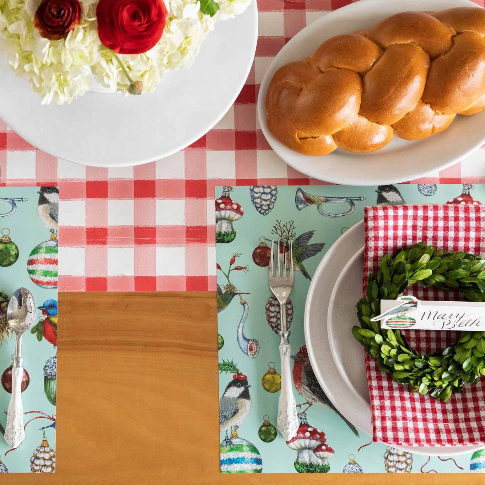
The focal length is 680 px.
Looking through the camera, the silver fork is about 27in away.
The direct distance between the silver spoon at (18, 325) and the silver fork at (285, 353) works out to 11in.
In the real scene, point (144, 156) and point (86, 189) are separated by 5in, point to point.
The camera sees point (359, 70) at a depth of 25in.
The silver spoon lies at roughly 27in from the camera.
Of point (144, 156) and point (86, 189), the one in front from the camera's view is point (144, 156).
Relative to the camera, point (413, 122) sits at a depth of 26in.
